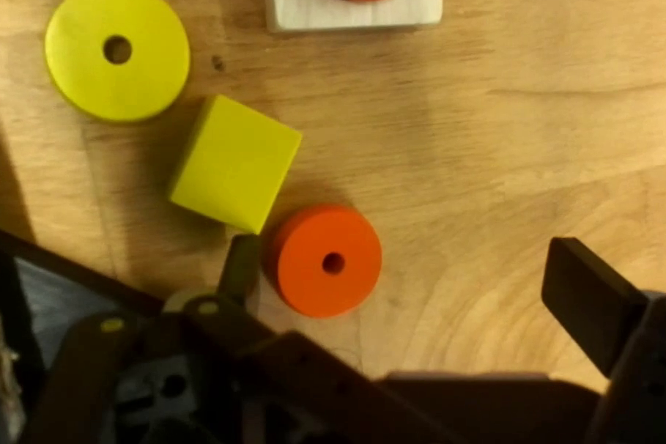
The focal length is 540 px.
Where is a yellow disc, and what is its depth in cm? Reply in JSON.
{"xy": [113, 18], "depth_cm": 13.9}
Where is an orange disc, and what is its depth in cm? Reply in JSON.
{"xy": [325, 260], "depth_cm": 17.5}
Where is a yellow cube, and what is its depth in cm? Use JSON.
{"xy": [240, 150], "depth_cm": 14.6}
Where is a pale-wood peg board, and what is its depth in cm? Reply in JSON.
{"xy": [302, 9], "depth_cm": 15.2}
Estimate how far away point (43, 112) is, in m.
0.15
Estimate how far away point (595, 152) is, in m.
0.21
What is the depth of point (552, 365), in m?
0.22
